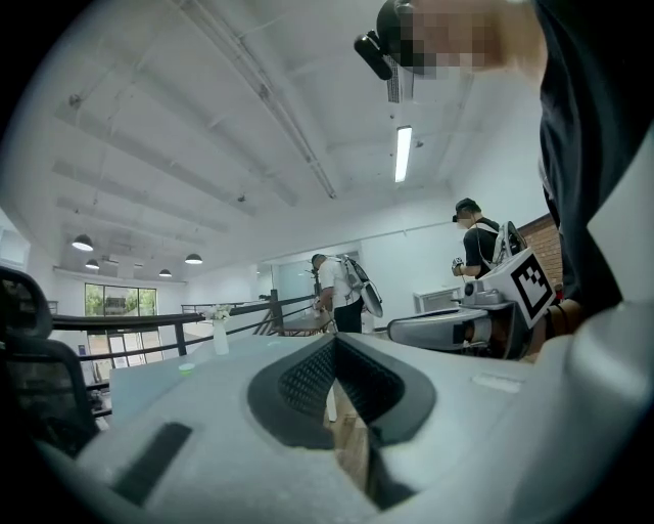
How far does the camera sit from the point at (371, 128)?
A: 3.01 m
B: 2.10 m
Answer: B
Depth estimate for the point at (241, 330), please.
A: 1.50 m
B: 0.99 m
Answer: A
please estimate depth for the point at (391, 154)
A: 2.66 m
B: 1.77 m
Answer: A
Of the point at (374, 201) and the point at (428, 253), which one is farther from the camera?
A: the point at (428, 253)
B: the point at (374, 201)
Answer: B
